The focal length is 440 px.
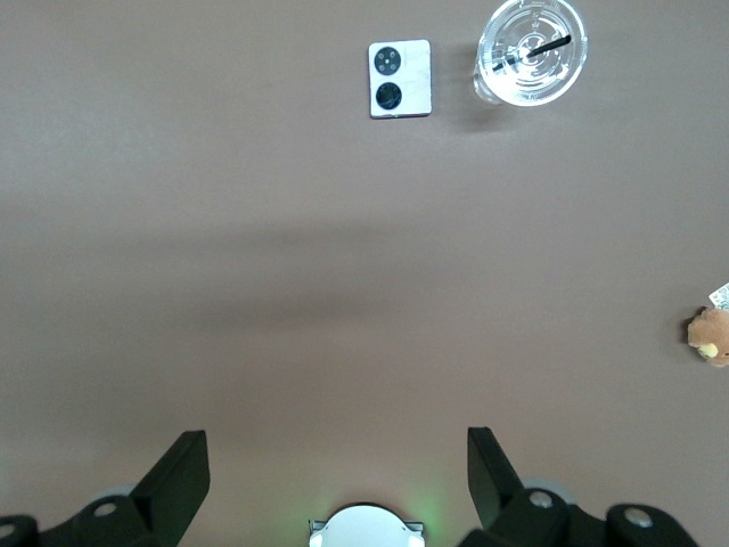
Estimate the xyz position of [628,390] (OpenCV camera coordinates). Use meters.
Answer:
(0.377, 0.166, 0.631)

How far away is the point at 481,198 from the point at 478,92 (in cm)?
13.1

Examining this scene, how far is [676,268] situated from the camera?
0.583 m

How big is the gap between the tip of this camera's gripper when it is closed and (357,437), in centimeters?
54.8

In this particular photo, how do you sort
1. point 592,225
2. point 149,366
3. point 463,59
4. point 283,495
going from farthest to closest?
point 283,495
point 149,366
point 592,225
point 463,59

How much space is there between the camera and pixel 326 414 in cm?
67.2

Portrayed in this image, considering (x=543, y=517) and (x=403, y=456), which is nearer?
(x=543, y=517)

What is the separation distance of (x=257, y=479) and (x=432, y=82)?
647mm

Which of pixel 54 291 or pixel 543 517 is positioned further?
pixel 54 291

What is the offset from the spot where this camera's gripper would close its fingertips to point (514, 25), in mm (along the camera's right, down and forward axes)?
(145, -288, 236)

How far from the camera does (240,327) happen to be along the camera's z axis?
2.116 feet

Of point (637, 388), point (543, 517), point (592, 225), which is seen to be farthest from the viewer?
point (637, 388)

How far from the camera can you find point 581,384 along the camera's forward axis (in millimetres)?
634

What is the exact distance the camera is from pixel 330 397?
0.665 meters

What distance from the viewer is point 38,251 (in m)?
0.634

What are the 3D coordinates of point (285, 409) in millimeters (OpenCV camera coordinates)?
(-126, 206, 675)

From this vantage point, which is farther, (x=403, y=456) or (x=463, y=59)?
(x=403, y=456)

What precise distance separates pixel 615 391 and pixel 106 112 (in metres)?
0.805

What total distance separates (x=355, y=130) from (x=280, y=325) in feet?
0.955

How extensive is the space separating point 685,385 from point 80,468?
3.126 feet

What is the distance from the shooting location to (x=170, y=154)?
1.927ft

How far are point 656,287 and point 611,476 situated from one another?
0.302 m

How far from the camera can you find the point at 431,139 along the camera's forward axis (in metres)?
0.563

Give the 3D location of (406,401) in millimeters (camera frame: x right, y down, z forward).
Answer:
(58, 189, 658)

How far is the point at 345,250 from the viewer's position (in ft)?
1.988

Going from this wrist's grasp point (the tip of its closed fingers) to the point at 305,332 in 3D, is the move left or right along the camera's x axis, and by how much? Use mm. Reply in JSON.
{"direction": "left", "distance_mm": 78}

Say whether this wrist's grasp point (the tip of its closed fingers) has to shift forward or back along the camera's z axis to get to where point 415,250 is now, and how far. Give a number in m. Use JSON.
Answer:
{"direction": "forward", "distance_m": 0.436}
